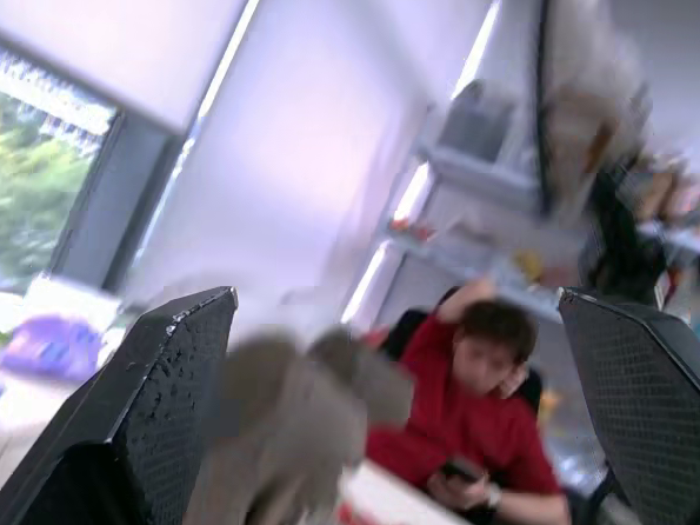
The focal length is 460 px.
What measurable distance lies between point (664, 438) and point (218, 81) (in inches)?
50.27

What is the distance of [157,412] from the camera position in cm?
6.7

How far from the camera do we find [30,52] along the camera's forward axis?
2.929ft

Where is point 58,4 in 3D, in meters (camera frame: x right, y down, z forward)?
(-0.563, -0.498, 0.885)

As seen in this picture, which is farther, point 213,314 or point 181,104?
point 181,104

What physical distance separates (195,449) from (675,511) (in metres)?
0.076

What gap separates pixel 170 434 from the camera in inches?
2.78

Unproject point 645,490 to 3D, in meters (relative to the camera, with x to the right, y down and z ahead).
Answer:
(0.047, 0.036, 0.071)

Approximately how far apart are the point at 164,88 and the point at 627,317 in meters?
1.202

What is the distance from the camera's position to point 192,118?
1.178m

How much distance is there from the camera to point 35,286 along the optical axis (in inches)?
26.46

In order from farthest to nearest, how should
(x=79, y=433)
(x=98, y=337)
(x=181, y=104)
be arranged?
(x=181, y=104)
(x=98, y=337)
(x=79, y=433)

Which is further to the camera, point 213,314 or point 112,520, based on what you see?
point 213,314

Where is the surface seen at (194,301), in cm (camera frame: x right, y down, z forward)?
(-3.0, 0.8, 8.9)

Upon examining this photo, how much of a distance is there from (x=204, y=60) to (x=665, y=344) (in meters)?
1.256

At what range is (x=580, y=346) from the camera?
9.6 centimetres

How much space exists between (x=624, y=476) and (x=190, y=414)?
0.075 m

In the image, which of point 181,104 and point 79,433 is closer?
point 79,433

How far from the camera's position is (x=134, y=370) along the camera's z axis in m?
0.066

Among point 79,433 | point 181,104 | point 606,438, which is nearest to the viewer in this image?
point 79,433

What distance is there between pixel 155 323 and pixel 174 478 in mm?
25

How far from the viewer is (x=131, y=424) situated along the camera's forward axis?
0.061 metres

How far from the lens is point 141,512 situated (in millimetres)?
63
